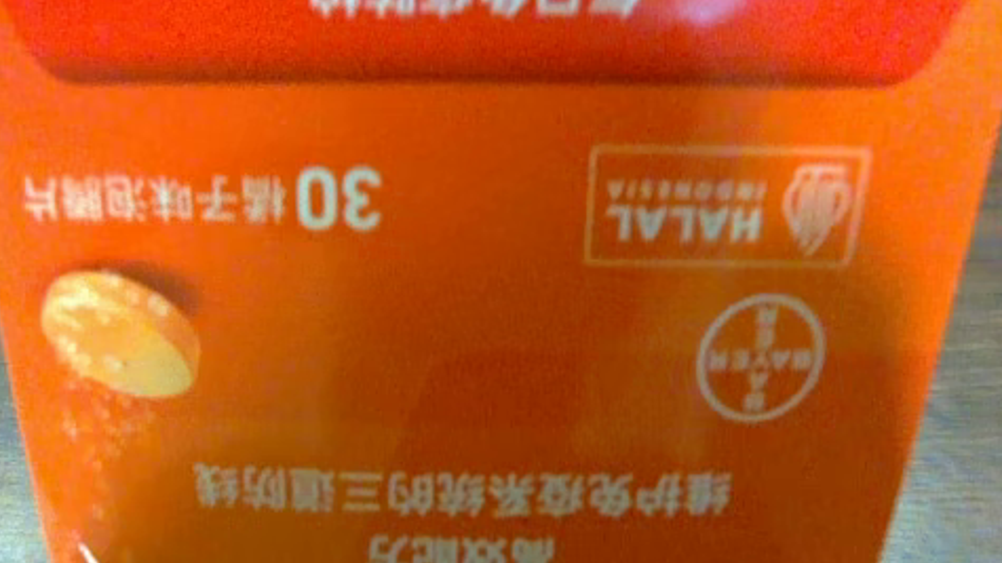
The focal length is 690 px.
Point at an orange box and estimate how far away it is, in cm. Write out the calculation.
Location: (492, 370)
Opposite edges: (9, 369), (931, 369)
Apparent span = 931 - 9 = 922 px
Actual span ≈ 6.4 cm
Distance = focal length * actual span / apparent span = 690 * 6.4 / 922 = 4.8 cm
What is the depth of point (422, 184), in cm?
4.3
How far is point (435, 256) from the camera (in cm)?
4.4
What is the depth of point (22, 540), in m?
0.11
